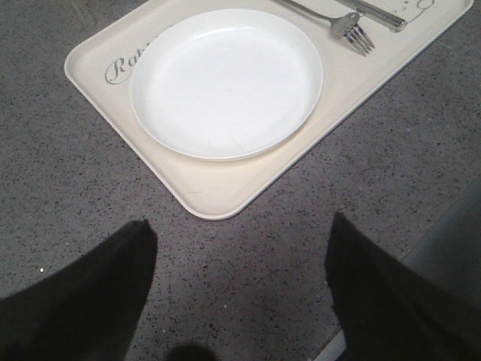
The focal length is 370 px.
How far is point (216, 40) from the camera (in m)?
0.40
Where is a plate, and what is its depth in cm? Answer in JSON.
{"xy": [226, 84], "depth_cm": 36.9}
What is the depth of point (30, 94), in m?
0.40
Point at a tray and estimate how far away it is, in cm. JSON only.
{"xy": [214, 189], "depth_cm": 31.6}
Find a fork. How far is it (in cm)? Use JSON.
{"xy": [344, 26], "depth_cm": 37.7}
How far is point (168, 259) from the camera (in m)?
0.29
